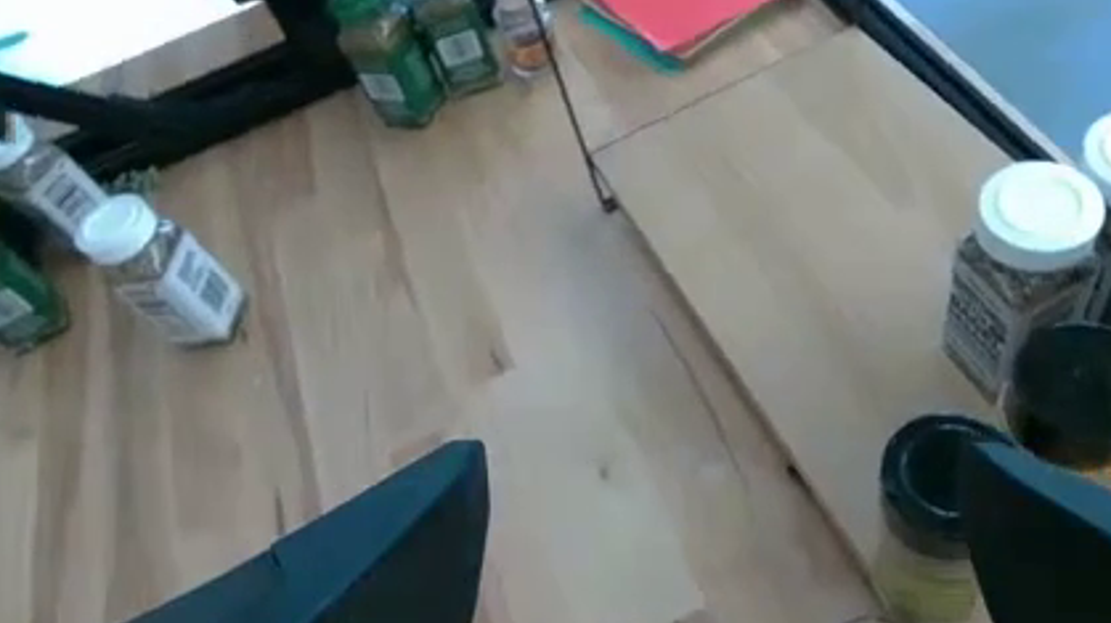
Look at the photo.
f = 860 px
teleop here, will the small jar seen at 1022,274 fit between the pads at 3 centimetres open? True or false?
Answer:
False.
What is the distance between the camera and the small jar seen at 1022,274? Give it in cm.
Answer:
Close to 32.6 centimetres.
